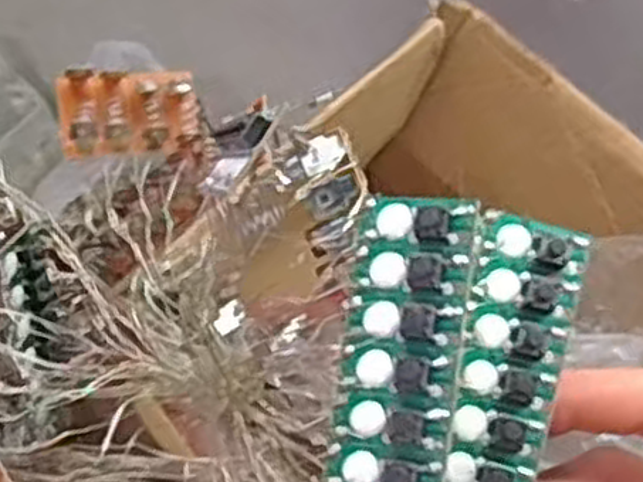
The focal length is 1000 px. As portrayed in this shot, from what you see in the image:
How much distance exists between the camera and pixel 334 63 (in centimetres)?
54.8

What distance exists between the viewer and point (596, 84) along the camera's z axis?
0.502m

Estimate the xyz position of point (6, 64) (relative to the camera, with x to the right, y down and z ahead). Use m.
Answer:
(-0.195, -0.109, 0.615)

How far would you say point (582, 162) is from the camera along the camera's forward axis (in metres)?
0.444

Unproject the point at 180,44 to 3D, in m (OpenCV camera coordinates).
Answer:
(-0.081, -0.111, 0.578)

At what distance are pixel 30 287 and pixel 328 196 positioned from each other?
0.267 feet

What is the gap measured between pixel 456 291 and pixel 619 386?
2.73 inches

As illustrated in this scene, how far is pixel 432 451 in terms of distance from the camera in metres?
0.181

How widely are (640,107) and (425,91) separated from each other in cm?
11.2

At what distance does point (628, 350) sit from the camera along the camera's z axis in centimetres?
37.7

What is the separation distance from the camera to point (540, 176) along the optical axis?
46.2 centimetres

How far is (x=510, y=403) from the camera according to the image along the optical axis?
0.203 meters

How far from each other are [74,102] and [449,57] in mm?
212

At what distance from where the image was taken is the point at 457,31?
0.434 meters

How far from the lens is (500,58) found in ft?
1.422

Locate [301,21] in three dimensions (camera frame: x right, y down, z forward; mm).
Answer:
(-12, -113, 538)
